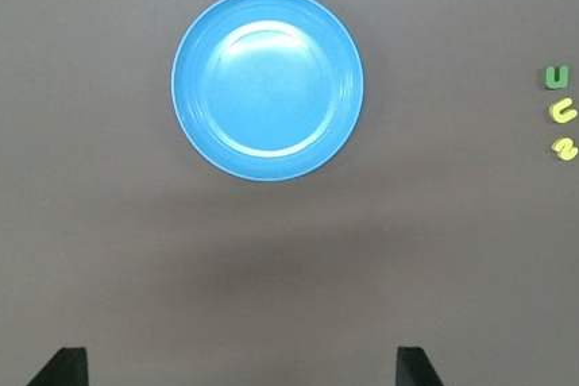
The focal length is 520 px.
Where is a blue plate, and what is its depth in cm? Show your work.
Location: (269, 87)
Endpoints: (170, 85), (365, 85)
Size in pixels = 365 − 170 = 195 px
True size ≈ 20.0 cm
Depth = focal length × true size ÷ size in pixels = 520 × 20.0 ÷ 195 = 53.3 cm
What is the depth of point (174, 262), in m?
0.59
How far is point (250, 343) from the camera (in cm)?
61.2
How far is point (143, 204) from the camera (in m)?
0.58
